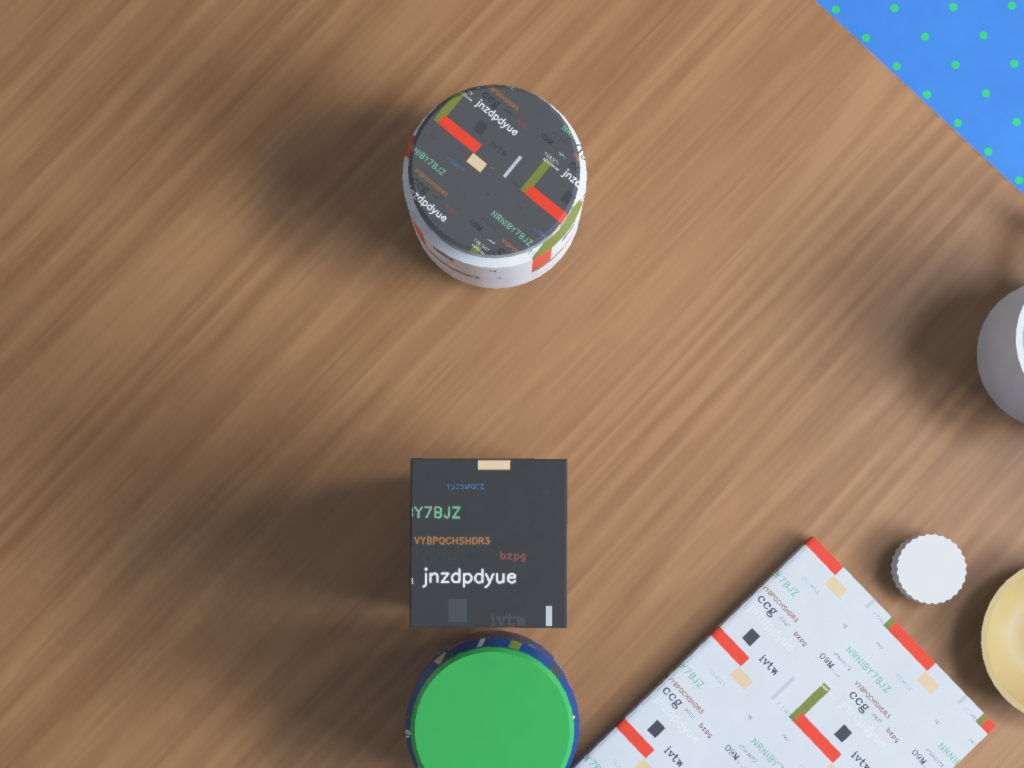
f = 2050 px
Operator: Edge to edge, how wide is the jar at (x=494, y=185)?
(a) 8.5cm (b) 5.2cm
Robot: (a)
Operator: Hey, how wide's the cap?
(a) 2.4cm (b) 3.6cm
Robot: (b)
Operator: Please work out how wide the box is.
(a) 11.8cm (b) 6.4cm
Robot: (b)
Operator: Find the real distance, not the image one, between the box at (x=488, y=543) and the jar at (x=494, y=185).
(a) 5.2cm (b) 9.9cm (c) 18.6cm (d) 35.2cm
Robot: (c)
